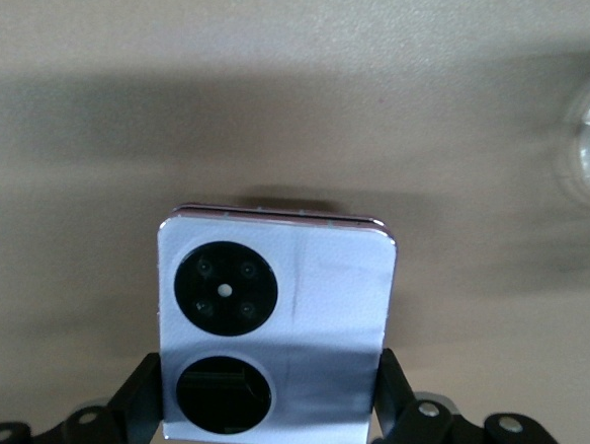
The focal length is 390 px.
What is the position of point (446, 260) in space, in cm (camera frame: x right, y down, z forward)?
(6.1, 1.5, 15.6)

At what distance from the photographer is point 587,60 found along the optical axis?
13.0 centimetres

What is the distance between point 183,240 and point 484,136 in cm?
10.9

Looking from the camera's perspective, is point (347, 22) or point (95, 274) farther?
point (95, 274)

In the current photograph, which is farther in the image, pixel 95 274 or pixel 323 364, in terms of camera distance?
pixel 95 274

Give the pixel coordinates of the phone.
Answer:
[273,308]

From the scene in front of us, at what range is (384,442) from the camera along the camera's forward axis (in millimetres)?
89

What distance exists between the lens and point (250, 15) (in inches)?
4.86

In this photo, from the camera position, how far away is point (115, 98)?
13.2 cm

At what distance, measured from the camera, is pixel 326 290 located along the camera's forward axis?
0.12 meters

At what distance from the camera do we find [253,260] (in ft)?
0.38

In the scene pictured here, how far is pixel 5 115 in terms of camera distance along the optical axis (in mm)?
133

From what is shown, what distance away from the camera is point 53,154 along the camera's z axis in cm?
13.8

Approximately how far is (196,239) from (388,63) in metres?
0.08

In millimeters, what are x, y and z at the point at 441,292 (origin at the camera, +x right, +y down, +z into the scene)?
(61, 29, 161)

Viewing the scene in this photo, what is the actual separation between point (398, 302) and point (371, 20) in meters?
0.11

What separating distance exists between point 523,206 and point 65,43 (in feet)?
0.56

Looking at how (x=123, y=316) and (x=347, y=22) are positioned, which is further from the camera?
(x=123, y=316)
